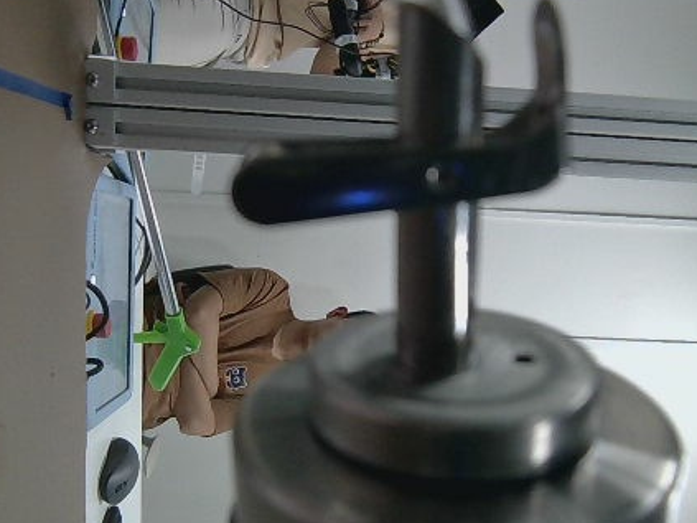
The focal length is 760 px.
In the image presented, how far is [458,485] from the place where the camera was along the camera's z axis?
0.438 feet

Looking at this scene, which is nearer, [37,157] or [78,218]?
[37,157]

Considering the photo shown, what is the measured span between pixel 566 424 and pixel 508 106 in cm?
45.4

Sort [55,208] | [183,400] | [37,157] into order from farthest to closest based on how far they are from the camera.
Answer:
[183,400], [55,208], [37,157]

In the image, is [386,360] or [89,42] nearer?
[386,360]

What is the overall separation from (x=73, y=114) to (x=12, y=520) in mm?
266

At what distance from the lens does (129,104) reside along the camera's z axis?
0.549 m

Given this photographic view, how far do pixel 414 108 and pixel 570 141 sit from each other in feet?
1.486

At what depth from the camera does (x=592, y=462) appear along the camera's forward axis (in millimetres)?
146

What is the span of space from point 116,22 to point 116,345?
1.301 ft

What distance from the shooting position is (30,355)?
1.559 feet

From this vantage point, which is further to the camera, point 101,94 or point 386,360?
point 101,94

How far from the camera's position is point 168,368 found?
1139mm

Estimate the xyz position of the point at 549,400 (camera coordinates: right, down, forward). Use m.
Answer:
(0.037, 0.026, 0.141)

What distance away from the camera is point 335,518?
13.3cm

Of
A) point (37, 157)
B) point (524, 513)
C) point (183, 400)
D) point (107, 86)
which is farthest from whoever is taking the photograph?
point (183, 400)

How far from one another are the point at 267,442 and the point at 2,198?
1.081 feet

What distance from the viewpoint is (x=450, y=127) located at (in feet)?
0.470

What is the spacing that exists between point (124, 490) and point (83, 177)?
0.654 metres

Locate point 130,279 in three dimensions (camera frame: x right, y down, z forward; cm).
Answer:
(-29.7, 2.5, 104.2)

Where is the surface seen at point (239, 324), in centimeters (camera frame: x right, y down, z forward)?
(-29.8, 17.2, 208.6)

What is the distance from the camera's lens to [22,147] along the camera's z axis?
450mm

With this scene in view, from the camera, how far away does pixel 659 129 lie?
1.868ft
